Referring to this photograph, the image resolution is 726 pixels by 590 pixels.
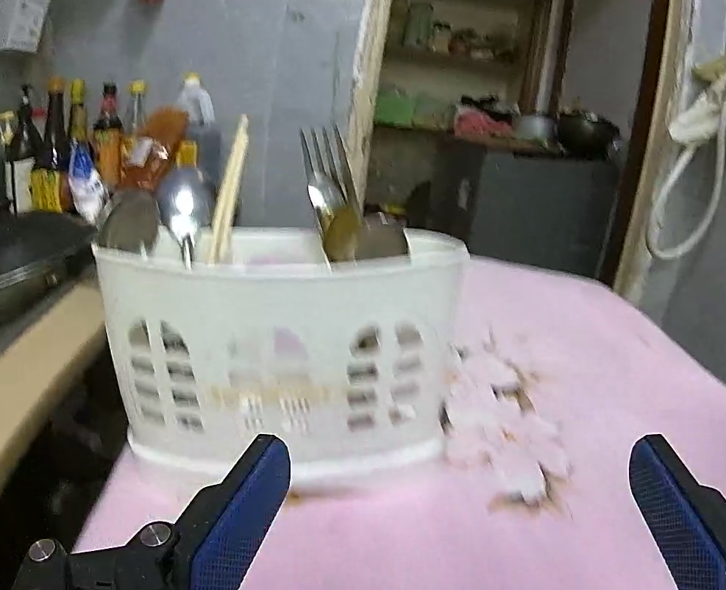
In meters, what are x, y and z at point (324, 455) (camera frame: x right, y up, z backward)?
(-0.021, -0.079, -0.214)

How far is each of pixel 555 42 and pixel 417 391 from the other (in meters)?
2.120

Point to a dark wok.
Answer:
[4, 268]

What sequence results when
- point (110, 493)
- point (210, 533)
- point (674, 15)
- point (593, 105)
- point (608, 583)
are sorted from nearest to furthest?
point (210, 533) → point (608, 583) → point (110, 493) → point (674, 15) → point (593, 105)

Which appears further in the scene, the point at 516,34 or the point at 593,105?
the point at 516,34

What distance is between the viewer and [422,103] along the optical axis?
2.025 metres

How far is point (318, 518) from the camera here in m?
0.209

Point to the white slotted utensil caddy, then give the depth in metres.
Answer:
(282,342), 0.190 metres

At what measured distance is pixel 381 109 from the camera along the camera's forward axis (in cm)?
190.3

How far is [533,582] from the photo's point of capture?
0.169 metres

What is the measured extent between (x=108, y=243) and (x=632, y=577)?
0.995ft

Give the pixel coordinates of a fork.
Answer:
(324, 165)

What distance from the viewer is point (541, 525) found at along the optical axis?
0.203m

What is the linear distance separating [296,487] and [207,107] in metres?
0.752

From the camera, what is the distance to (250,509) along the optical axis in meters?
0.088

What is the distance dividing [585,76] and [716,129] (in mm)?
974

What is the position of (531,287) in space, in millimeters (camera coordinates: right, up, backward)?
(207, 11, -531)

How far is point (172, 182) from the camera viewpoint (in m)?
0.253

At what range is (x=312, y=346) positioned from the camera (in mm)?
192

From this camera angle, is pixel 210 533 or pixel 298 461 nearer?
pixel 210 533
